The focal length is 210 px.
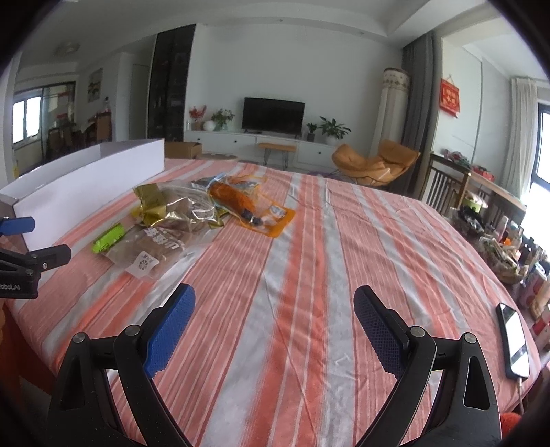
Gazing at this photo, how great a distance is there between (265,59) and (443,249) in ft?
10.31

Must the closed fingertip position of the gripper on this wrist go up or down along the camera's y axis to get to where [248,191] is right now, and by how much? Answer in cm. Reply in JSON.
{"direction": "up", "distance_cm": 10.6}

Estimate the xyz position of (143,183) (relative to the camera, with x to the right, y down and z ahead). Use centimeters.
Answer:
(-33.5, -11.7, 47.3)

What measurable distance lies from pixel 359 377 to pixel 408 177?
8.434ft

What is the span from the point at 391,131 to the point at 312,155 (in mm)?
1109

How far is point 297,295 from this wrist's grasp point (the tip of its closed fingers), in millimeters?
102

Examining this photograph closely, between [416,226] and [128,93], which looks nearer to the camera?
[416,226]

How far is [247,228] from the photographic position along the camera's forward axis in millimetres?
333

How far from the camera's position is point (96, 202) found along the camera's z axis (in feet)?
1.05

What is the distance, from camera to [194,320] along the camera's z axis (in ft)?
0.57

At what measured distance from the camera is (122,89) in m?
2.79

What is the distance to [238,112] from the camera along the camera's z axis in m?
2.72

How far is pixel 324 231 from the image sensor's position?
1.147ft

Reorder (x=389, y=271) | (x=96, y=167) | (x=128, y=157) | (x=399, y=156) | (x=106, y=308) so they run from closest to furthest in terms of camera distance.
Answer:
1. (x=106, y=308)
2. (x=389, y=271)
3. (x=96, y=167)
4. (x=128, y=157)
5. (x=399, y=156)

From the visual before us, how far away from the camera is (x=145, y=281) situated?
20.5 cm

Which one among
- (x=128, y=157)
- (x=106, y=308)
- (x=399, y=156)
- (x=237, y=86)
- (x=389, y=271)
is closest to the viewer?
(x=106, y=308)

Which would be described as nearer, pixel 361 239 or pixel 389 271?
pixel 389 271

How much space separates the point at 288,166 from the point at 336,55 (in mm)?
1800

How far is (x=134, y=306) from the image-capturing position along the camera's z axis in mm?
171

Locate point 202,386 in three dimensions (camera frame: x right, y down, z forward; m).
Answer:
(-0.052, 0.119, 0.121)

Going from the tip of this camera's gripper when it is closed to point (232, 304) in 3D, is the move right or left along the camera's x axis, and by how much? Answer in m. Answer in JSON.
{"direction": "left", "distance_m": 0.041}

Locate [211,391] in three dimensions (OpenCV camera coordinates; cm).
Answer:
(-4.5, 12.1, 11.9)

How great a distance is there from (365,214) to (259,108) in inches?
108.86

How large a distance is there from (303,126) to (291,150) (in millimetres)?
496

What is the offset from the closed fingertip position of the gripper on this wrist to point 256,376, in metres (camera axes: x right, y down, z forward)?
(-0.013, 0.079, 0.007)

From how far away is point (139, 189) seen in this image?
0.781ft

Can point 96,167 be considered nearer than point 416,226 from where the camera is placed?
Yes
